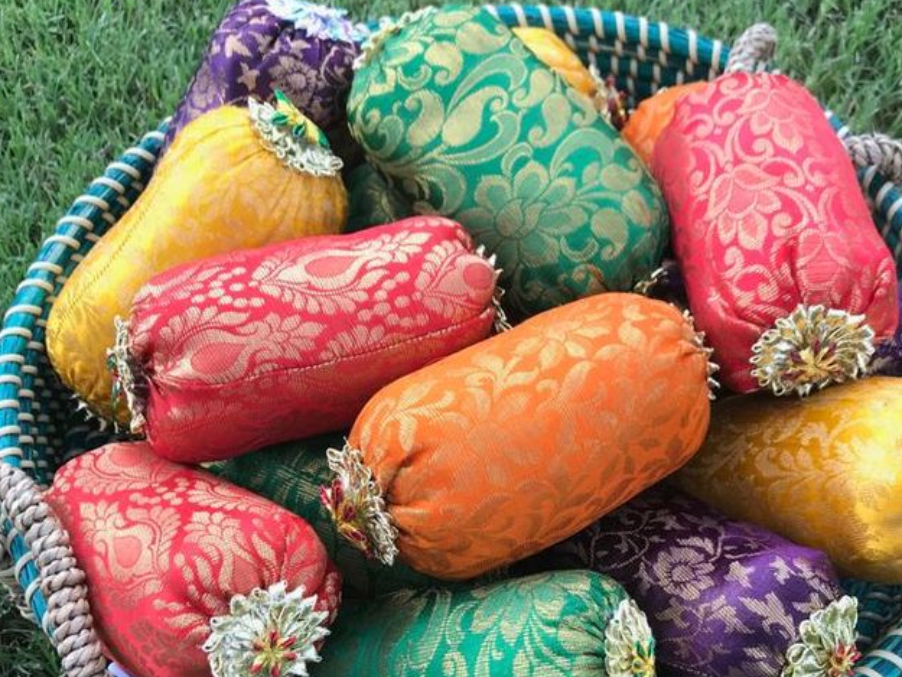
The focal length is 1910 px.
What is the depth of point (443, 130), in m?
0.854
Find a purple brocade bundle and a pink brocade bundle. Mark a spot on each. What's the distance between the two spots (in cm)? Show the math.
Purple brocade bundle: pixel (720, 611), depth ≈ 80.1 cm
Pink brocade bundle: pixel (296, 335), depth ≈ 80.2 cm
Difference in the image plane ≈ 21.3 cm
Depth difference = 80.2 - 80.1 = 0.1 cm
Distance = √(difference in the image plane² + depth difference²) = √(21.3² + 0.1²) = 21.3 cm
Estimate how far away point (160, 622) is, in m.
0.766
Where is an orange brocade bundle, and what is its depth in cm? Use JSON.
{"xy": [523, 438], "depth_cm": 77.7}
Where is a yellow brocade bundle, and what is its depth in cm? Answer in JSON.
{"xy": [196, 223], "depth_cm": 86.5}
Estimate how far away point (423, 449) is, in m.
0.777
